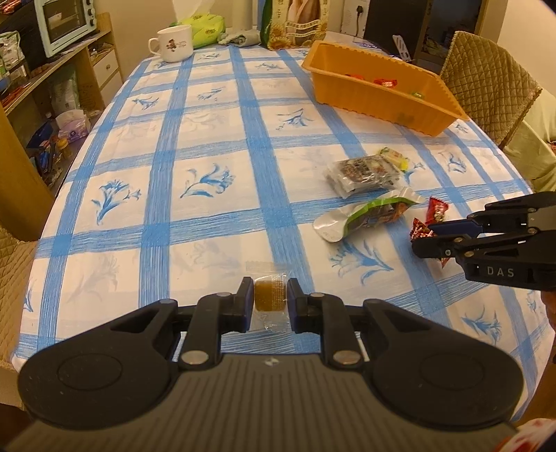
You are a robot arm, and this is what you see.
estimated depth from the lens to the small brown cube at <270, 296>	14 centimetres
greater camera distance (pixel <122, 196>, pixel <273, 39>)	pixel <273, 39>
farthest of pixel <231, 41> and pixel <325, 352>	pixel <231, 41>
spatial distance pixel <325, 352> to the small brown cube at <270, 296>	8 centimetres
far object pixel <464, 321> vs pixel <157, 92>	pixel <157, 92>
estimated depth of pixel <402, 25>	80 centimetres
